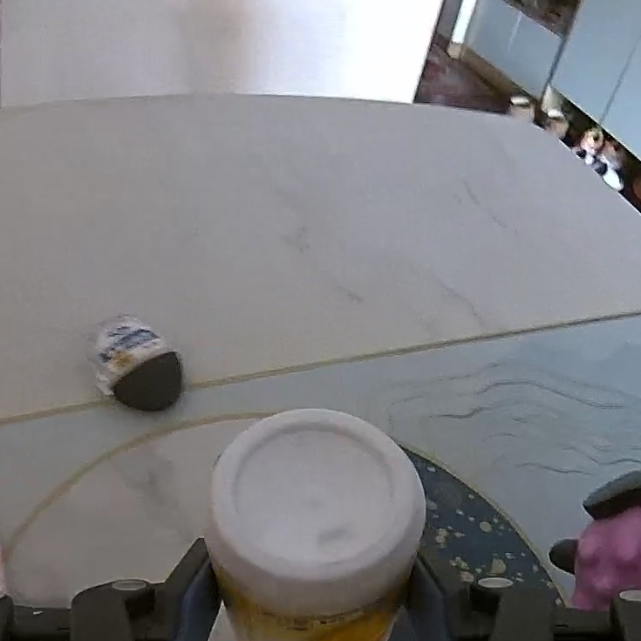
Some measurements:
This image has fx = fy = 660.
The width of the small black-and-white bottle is 4.7cm.
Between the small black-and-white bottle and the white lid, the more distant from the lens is the small black-and-white bottle.
